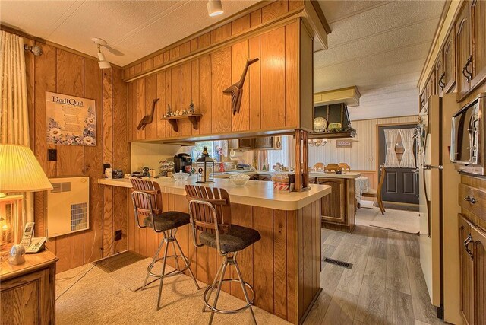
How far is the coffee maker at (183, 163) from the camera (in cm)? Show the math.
Opposite edges: (182, 152), (182, 172)
Actual size parallel to the image plane: about 29.5 cm
Size in pixels = 172 - 152 = 20 px
Focal length: about 220 px
Distance from the camera = focal length * actual size / size in pixels = 220 * 29.5 / 20 = 324.5 cm
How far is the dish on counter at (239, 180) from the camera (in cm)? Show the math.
Opposite edges: (229, 178), (249, 178)
Actual size parallel to the image plane: about 19.7 cm
Size in pixels = 249 - 229 = 20 px
Distance from the camera = focal length * actual size / size in pixels = 220 * 19.7 / 20 = 216.7 cm
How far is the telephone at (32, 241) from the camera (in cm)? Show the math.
Opposite edges: (33, 222), (33, 253)
Actual size parallel to the image plane: about 21.2 cm
Size in pixels = 253 - 222 = 31 px
Distance from the camera = focal length * actual size / size in pixels = 220 * 21.2 / 31 = 150.5 cm
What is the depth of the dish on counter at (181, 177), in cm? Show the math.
Opposite edges: (172, 175), (189, 175)
Actual size parallel to the image plane: about 19.5 cm
Size in pixels = 189 - 172 = 17 px
Distance from the camera = focal length * actual size / size in pixels = 220 * 19.5 / 17 = 252.4 cm
